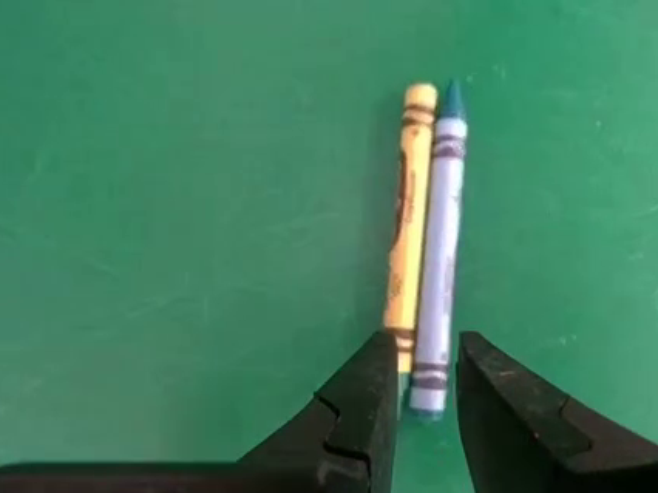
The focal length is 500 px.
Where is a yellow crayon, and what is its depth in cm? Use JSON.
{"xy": [419, 98], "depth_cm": 13.2}
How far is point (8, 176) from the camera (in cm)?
13.7
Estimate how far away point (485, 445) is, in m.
0.084
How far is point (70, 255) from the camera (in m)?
0.134
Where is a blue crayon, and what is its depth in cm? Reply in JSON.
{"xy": [433, 342], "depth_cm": 12.5}
